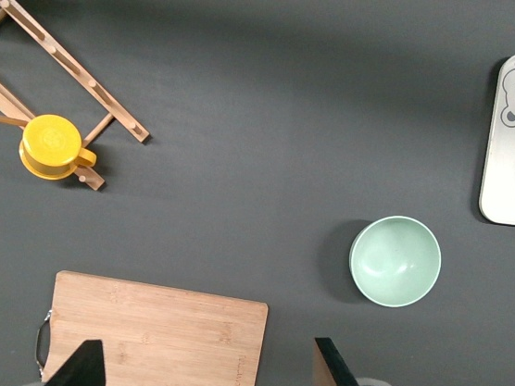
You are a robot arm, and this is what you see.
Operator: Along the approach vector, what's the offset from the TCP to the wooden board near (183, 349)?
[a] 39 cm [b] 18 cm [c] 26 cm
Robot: a
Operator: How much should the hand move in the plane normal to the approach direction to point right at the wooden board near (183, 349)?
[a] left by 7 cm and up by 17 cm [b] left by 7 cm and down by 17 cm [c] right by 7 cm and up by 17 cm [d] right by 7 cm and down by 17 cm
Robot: b
